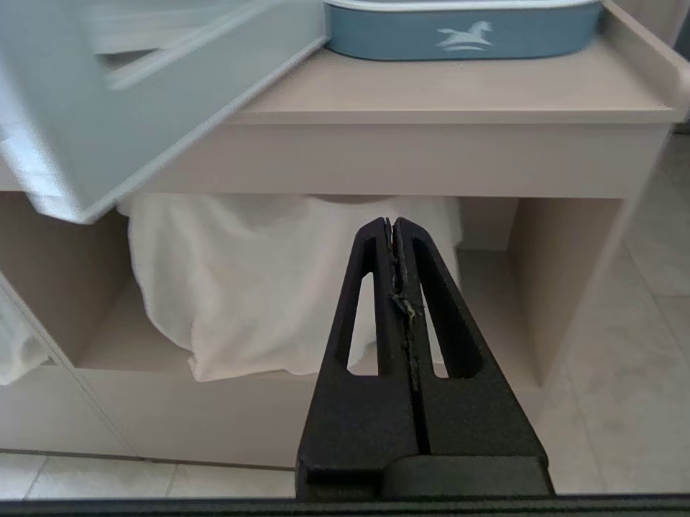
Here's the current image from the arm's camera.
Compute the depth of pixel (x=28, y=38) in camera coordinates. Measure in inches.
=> 9.6in
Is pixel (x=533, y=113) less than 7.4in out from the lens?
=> no
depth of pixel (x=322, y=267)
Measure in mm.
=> 727mm
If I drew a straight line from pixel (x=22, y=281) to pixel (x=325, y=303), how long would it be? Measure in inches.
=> 18.7in
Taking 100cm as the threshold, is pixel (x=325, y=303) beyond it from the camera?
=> no
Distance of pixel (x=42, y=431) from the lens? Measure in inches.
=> 41.4in
